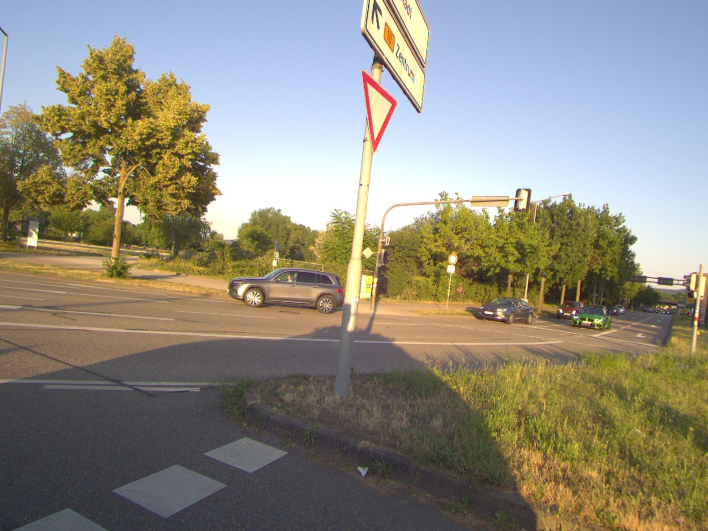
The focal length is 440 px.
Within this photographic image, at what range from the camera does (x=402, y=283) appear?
108 feet

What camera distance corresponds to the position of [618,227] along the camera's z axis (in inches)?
2159

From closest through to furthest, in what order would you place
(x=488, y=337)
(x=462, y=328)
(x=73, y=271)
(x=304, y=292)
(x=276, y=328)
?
(x=276, y=328), (x=488, y=337), (x=304, y=292), (x=462, y=328), (x=73, y=271)

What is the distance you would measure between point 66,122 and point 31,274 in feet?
20.7

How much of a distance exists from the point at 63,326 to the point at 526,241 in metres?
29.0

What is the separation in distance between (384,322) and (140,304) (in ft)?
27.7

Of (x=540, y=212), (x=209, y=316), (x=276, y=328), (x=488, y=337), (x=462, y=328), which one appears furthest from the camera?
(x=540, y=212)

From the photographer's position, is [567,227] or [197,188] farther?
[567,227]

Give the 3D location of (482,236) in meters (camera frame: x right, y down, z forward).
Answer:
(9.60, -2.01, 32.15)

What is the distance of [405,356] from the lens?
30.1ft

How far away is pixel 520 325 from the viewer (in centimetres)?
2406

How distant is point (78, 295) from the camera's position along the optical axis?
13622 millimetres

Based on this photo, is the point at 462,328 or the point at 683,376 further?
the point at 462,328

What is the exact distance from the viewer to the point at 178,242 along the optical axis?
1910 inches

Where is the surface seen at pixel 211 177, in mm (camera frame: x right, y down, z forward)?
(-7177, -4255, 22440)

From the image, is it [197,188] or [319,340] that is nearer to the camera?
[319,340]

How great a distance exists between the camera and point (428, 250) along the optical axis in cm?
3367

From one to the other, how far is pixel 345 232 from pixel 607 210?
39843 millimetres

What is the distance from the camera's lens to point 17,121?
2865cm

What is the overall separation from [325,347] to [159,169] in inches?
536

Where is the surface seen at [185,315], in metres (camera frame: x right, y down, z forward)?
(-4.55, 1.31, 11.94)

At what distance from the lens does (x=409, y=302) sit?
31010 millimetres

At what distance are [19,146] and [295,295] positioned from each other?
878 inches
